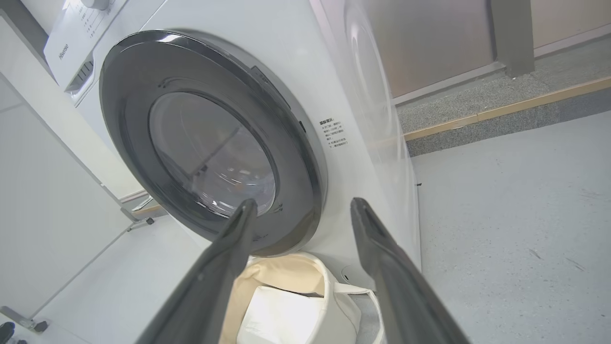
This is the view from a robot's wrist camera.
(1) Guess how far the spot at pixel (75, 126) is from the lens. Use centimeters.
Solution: The spot at pixel (75, 126) sits about 166.6 centimeters away.
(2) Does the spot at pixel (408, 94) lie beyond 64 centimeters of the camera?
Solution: Yep.
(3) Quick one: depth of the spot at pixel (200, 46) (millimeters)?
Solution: About 310 millimeters from the camera.
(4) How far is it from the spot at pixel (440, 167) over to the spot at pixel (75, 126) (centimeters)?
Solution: 236.9 centimeters
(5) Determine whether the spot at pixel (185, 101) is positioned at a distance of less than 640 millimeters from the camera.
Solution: Yep.
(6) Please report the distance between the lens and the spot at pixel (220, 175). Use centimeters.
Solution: Roughly 56.3 centimeters from the viewpoint.
